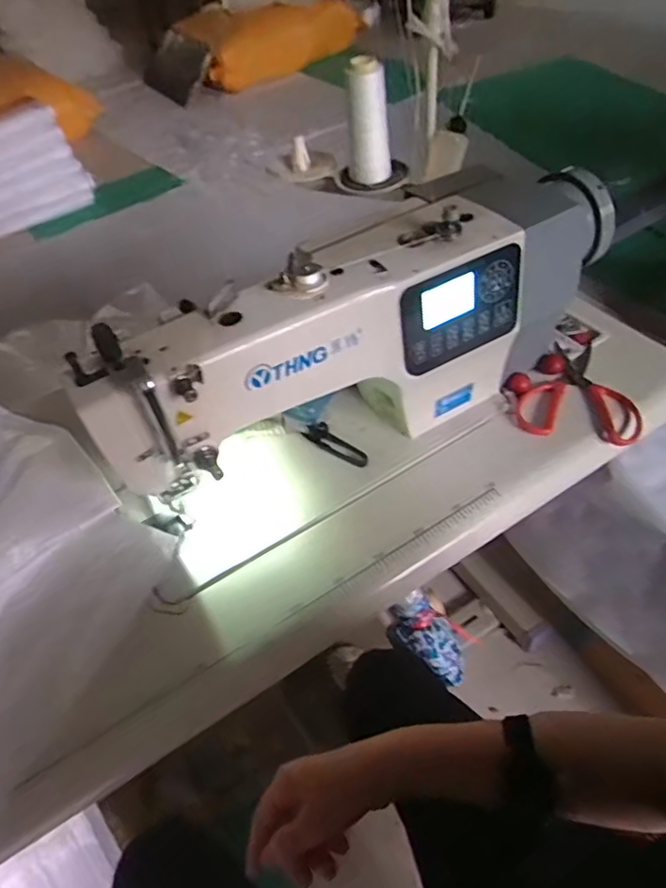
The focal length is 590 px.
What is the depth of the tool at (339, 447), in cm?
71.2
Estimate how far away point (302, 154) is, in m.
0.998
